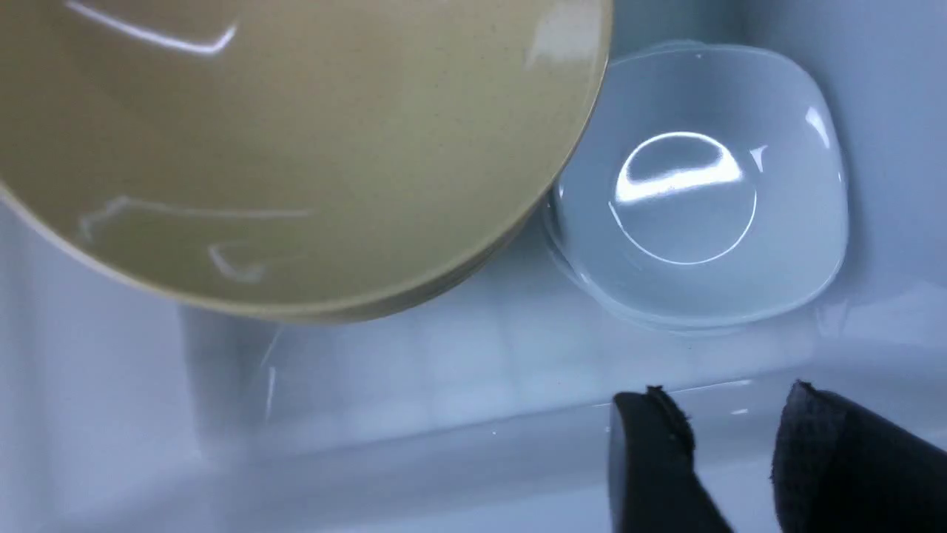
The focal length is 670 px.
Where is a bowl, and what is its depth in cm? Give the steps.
Pixel: (698, 206)
Edge pixels: (696, 44), (696, 330)
Apparent size = 330 − 44 = 286 px
Actual size ≈ 13.0 cm
Distance = focal length × actual size / apparent size = 670 × 13.0 / 286 = 30.5 cm
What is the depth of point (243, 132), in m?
0.289
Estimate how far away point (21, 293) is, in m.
0.259
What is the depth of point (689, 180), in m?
0.325
